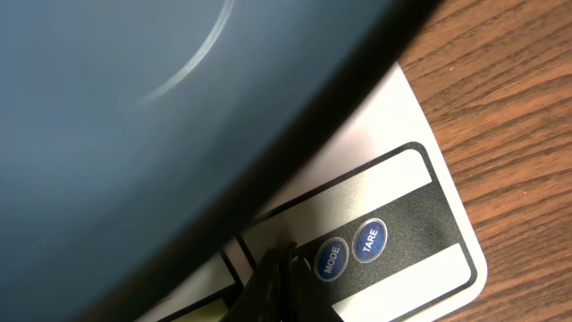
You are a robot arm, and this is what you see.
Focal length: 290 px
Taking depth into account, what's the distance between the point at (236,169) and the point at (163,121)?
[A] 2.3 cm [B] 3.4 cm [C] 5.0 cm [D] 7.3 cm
B
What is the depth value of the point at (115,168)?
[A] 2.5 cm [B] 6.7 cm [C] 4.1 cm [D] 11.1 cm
D
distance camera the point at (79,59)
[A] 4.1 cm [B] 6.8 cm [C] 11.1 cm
C
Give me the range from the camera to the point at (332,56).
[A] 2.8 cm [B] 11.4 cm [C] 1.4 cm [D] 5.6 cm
B
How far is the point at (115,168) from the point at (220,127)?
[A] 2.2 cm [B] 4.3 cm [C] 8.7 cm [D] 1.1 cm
B
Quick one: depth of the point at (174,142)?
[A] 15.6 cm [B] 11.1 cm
B
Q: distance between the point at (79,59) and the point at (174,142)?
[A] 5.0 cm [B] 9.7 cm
A
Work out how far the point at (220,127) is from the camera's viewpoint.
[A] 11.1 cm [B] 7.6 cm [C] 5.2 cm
A
